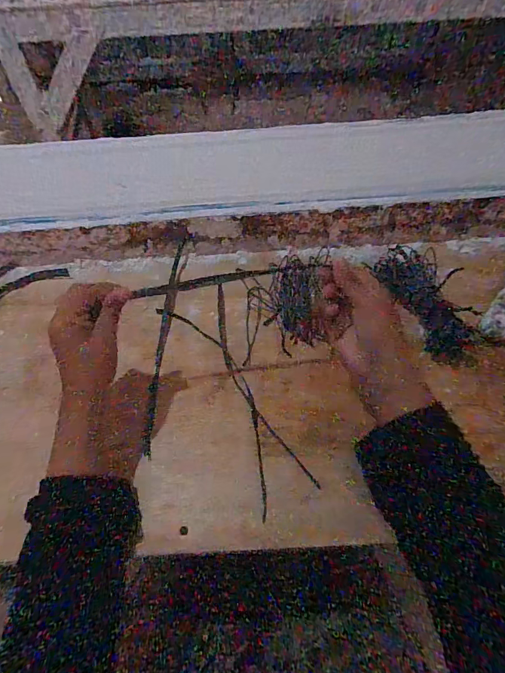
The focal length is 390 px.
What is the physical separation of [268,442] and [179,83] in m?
1.28

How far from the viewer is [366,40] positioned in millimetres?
1128

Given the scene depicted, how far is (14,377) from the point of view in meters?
0.45

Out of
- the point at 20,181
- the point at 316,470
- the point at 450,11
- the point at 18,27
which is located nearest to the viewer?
the point at 316,470

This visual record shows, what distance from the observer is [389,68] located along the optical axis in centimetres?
113.3

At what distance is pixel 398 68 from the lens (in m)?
1.12

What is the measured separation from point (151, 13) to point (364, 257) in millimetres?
1082

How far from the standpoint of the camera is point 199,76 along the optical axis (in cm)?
123.7

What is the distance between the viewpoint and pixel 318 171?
2.393 feet

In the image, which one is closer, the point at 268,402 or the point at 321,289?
the point at 268,402

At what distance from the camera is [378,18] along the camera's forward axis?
3.790 feet

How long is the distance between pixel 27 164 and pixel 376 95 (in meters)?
1.01

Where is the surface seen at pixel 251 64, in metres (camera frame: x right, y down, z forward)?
(-0.006, -0.854, 1.222)

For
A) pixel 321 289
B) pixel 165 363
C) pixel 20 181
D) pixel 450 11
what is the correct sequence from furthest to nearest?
1. pixel 450 11
2. pixel 20 181
3. pixel 321 289
4. pixel 165 363

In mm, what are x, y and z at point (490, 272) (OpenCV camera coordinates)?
(323, -87, 551)

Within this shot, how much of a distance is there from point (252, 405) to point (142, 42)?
1.24m

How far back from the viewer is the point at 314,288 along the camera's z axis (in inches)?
20.25

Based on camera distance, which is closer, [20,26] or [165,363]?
[165,363]

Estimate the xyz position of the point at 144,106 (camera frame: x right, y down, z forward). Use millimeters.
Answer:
(-364, -775, 1285)

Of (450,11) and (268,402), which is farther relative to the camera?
(450,11)

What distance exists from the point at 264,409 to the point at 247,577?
160mm

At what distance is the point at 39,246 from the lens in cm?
53.2

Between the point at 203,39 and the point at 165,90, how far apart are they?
0.19 meters
